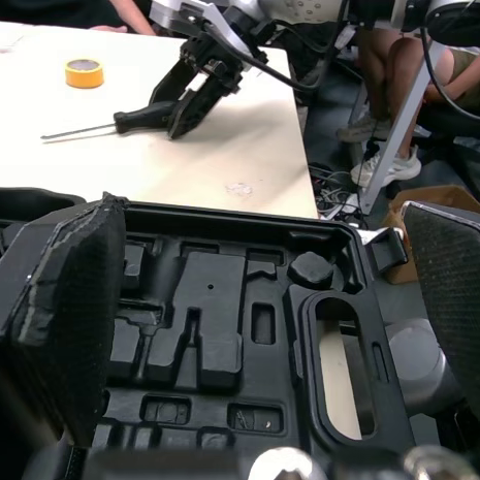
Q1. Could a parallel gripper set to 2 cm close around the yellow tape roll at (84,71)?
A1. no

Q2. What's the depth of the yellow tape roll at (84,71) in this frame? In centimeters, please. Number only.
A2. 45.0

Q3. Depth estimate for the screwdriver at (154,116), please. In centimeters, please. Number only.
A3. 40.1

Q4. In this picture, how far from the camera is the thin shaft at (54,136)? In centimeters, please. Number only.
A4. 38.6

